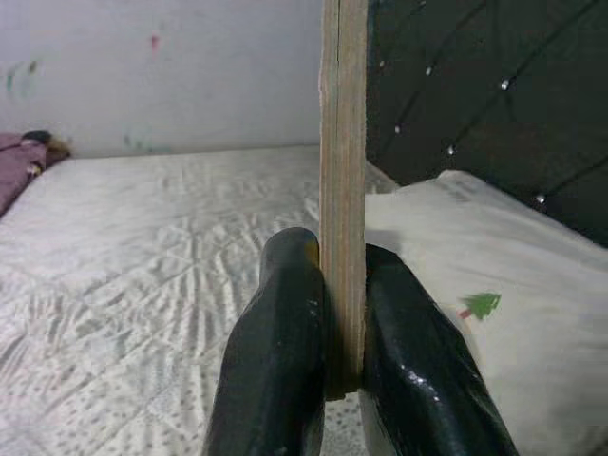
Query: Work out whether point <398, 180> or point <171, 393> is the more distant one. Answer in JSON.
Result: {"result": "point <398, 180>"}
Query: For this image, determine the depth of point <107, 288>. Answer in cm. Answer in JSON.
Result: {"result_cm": 73.5}
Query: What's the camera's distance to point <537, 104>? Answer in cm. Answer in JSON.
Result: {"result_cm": 71.3}
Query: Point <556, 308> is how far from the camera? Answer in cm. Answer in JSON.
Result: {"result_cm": 49.2}
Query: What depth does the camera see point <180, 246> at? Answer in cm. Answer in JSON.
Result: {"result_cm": 87.0}
